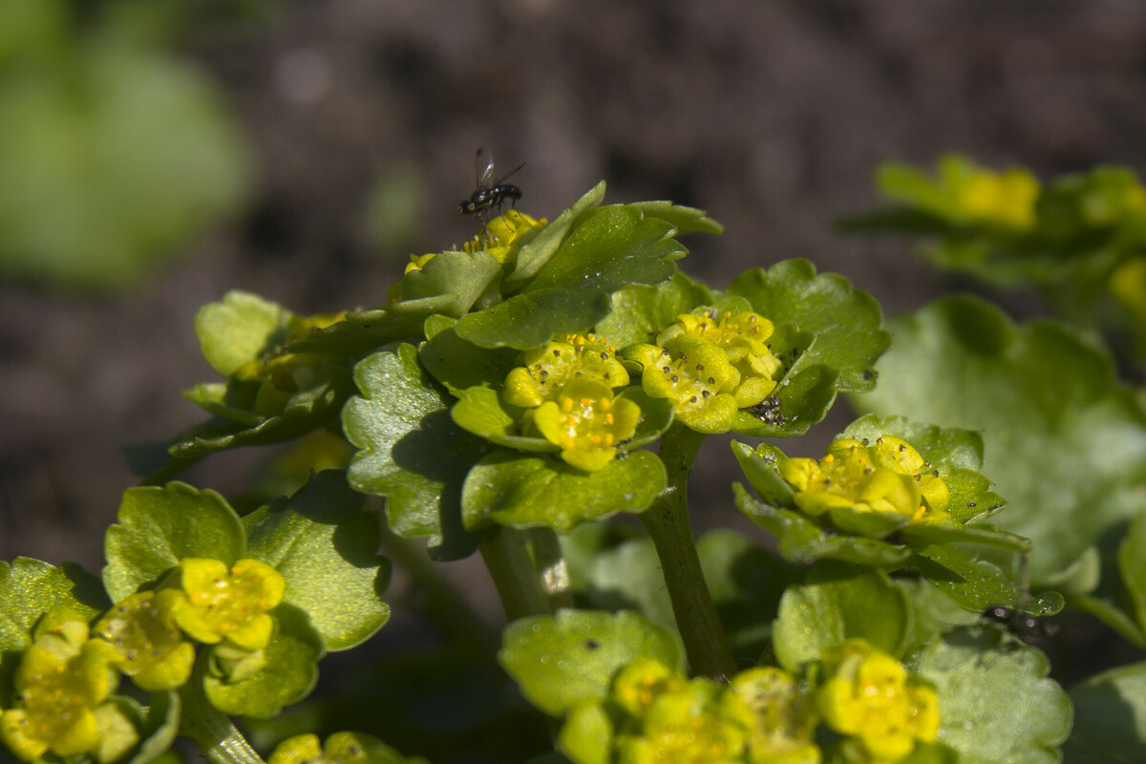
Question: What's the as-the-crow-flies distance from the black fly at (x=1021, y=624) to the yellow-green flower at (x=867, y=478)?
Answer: I'd say 1.3 centimetres.

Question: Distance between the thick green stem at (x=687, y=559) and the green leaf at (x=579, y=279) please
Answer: Looks like 1.3 centimetres.

